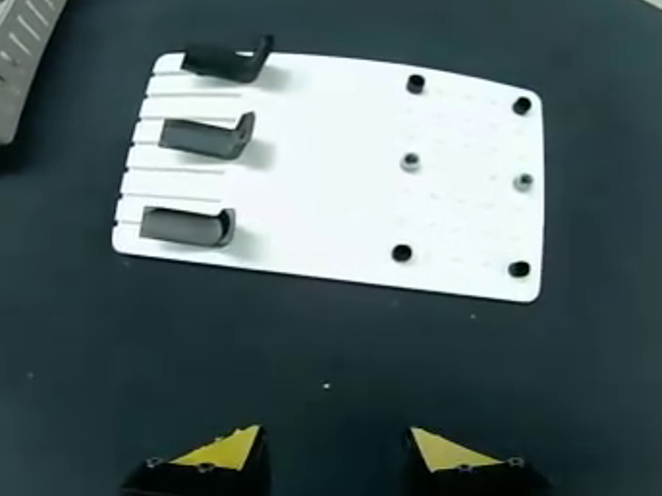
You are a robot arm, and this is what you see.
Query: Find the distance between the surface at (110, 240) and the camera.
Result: 27.2cm
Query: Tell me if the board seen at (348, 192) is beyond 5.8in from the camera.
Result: Yes
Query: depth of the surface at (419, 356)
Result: 25.6cm
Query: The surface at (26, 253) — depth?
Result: 27.4cm
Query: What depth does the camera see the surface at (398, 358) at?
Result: 25.6cm
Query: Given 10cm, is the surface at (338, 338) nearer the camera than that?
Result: No
